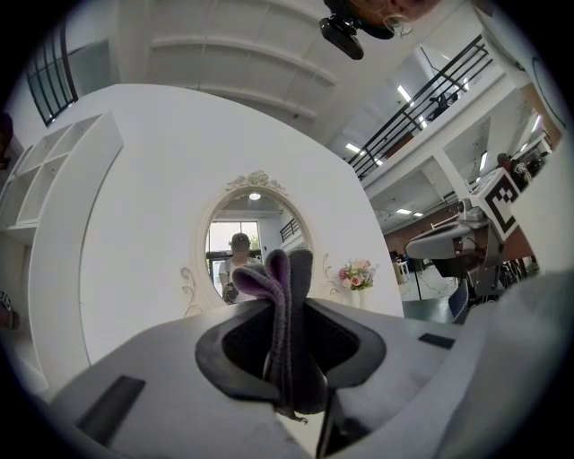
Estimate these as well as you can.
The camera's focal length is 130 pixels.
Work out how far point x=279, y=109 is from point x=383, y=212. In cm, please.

Looks like 497.2 centimeters.

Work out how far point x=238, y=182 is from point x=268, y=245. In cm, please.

Looks like 32.6 centimeters.

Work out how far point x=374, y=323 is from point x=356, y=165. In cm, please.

Looks like 424.9 centimeters.

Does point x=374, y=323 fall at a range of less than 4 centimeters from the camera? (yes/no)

No.

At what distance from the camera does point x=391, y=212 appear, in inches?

About 167.5 inches from the camera.

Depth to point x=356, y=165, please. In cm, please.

Its depth is about 335.9 centimeters.

